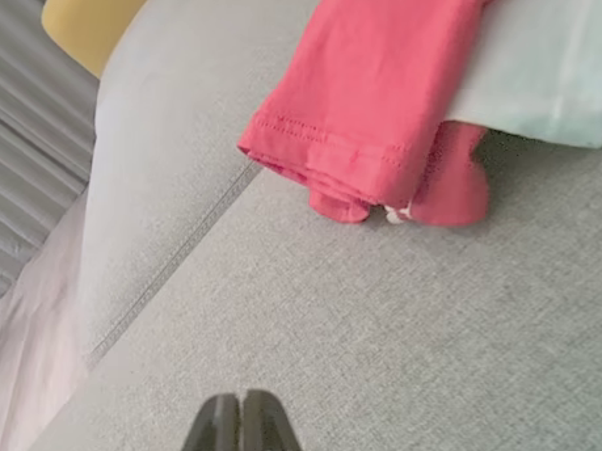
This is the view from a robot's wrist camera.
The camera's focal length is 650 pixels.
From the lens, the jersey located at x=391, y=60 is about 0.245 metres away.
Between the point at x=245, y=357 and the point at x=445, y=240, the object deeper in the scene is the point at x=245, y=357.
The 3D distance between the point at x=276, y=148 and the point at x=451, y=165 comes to 0.102 metres.
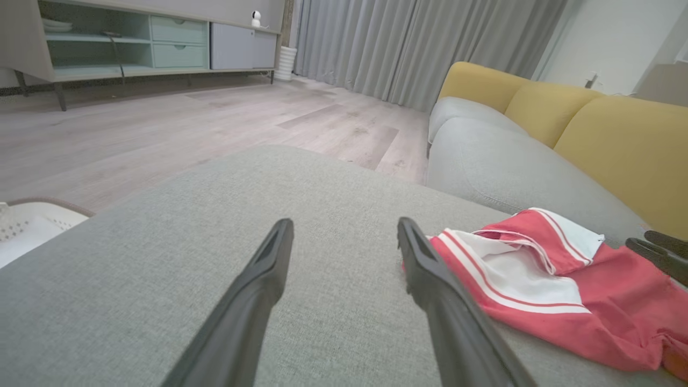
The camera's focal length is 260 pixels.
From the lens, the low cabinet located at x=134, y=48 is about 1.495 metres away.
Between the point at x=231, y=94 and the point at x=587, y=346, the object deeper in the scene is the point at x=231, y=94.
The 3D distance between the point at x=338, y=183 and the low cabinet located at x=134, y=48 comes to 1.885 metres.
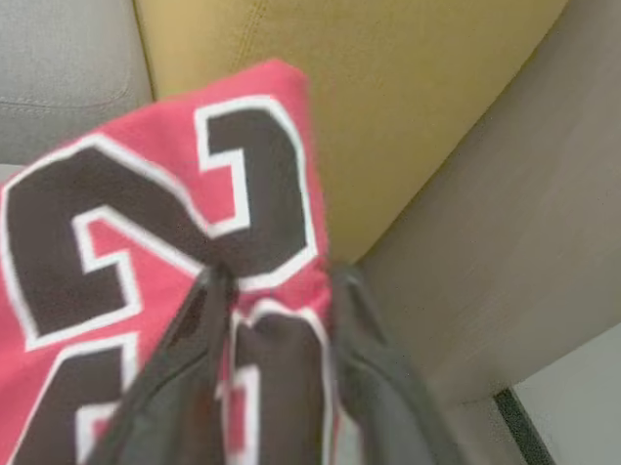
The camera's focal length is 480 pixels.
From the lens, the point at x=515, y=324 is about 0.546 metres away.
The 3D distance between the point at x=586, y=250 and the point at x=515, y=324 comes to 0.123 metres.
